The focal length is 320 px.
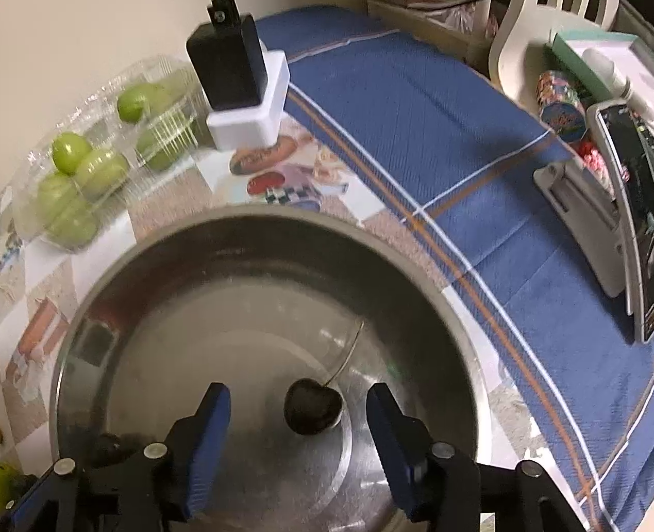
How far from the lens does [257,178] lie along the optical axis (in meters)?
0.21

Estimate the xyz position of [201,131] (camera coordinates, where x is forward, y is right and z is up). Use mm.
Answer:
(220, -95, 109)

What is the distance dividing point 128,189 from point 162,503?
8.81 inches

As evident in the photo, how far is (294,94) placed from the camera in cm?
25.3

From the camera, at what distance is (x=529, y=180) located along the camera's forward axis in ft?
0.67

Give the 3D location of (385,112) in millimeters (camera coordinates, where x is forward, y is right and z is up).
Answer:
(234, 50, 126)

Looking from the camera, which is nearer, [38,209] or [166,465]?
[166,465]

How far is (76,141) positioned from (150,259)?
0.595ft

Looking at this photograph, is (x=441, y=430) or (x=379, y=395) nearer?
(x=379, y=395)

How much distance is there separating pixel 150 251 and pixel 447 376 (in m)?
0.17

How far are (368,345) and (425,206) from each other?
9.7 cm

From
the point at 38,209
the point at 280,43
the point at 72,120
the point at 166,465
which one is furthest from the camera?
the point at 280,43

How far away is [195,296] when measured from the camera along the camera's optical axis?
173 millimetres

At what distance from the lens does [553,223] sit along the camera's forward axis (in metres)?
0.19

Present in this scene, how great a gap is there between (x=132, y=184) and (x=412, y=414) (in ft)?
0.80

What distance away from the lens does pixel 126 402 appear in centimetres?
14.8

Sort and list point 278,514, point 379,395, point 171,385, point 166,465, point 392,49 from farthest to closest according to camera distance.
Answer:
point 392,49
point 171,385
point 278,514
point 379,395
point 166,465

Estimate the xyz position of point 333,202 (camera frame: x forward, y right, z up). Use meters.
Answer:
(0.197, 0.005, 0.040)

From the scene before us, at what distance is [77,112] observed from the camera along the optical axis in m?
0.21

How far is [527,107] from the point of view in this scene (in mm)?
256

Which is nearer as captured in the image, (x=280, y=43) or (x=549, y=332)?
(x=549, y=332)

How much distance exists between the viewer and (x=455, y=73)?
26.5cm

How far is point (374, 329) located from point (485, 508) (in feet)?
0.34
